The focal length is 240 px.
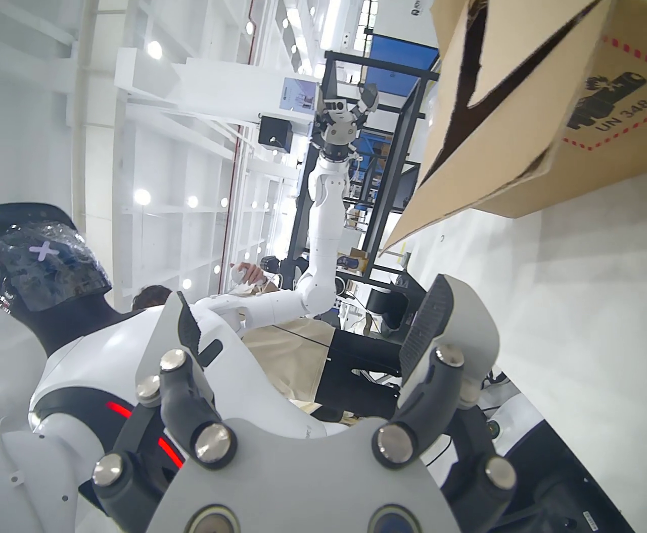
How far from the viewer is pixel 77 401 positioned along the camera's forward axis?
0.283 m

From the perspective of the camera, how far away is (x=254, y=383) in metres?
0.423

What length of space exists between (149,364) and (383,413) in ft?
3.505

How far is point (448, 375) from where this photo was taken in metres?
0.072

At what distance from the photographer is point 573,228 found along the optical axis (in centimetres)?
26.4

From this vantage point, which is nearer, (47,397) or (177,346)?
(177,346)

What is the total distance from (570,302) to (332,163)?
50.1 centimetres

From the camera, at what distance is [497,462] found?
0.210 ft

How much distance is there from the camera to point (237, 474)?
5.0cm

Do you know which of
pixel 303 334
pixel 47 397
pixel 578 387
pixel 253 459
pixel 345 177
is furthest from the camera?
pixel 303 334

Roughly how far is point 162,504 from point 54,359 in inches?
18.40

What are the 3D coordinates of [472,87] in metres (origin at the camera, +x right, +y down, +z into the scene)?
(0.186, -0.215, 0.268)

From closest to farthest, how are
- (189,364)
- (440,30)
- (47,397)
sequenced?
(189,364) → (47,397) → (440,30)

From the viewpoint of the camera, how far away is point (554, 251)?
0.285 m

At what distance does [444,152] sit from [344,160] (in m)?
0.332

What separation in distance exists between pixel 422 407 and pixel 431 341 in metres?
0.024

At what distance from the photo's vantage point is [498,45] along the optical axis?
0.186 m

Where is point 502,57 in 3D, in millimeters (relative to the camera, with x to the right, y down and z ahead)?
(154, -174, 178)

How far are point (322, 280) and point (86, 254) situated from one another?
0.527 metres

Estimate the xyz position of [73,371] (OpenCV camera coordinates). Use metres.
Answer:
(-0.325, 0.138, 0.312)

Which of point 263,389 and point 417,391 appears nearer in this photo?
point 417,391

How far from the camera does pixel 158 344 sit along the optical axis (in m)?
0.090

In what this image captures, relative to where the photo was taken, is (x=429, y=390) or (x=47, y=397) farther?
(x=47, y=397)
